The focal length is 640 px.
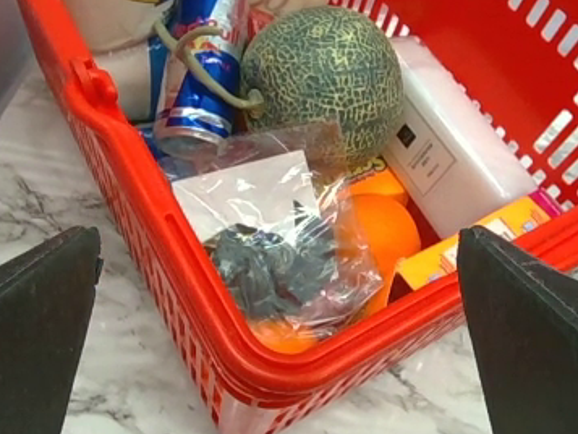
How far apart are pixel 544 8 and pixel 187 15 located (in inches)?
9.66

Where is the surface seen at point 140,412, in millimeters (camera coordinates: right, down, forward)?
(-96, 125, 422)

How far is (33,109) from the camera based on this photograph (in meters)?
0.543

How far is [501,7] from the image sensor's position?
0.429m

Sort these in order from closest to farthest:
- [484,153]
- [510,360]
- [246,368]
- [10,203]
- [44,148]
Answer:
[510,360] < [246,368] < [484,153] < [10,203] < [44,148]

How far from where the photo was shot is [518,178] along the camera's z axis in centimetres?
43.6

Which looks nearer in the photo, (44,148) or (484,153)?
(484,153)

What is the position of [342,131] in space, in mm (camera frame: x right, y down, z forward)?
(35, -56, 412)

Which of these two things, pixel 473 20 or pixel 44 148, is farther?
pixel 44 148

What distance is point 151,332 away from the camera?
0.452m

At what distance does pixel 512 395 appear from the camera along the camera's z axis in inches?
4.49

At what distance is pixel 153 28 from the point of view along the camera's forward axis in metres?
0.452

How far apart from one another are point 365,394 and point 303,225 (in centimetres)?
13.1

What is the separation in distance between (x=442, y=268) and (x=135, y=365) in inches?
8.45

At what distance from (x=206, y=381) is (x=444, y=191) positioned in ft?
0.718

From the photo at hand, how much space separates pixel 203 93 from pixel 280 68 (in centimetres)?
5.6

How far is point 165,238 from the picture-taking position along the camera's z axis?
22.1 cm

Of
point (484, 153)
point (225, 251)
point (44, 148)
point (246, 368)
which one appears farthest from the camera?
point (44, 148)

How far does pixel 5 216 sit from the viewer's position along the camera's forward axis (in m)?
0.483

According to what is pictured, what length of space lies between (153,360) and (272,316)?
4.37 inches

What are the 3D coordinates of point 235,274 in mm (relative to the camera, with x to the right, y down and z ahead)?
(-32, 34, 393)

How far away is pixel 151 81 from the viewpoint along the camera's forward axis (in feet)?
1.563

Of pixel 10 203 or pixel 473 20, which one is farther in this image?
pixel 10 203
